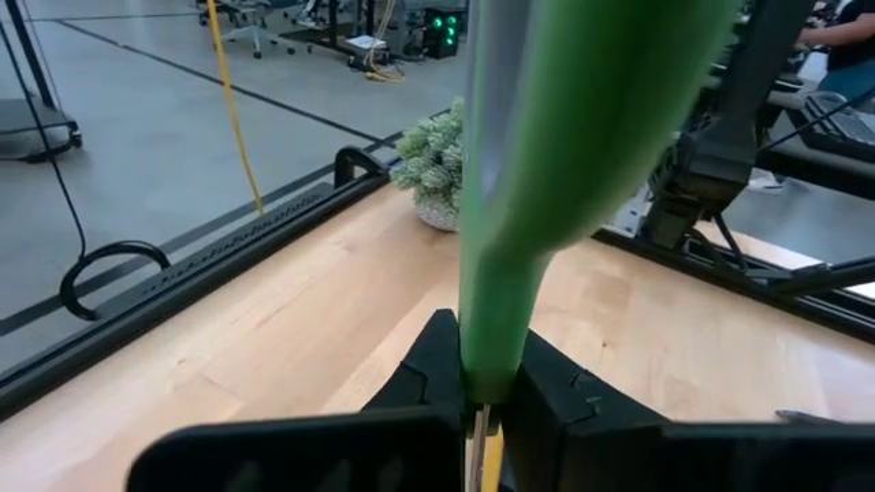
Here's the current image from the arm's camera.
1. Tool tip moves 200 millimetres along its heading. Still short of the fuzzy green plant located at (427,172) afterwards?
Yes.
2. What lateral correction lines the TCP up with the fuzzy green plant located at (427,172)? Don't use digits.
Left twenty-six millimetres.
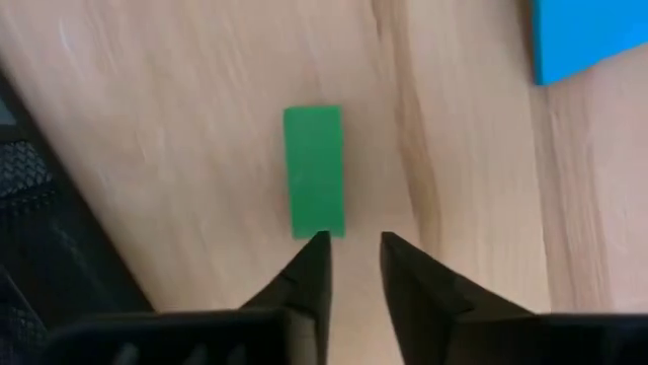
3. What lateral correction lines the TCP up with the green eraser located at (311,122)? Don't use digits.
Left fifteen millimetres.
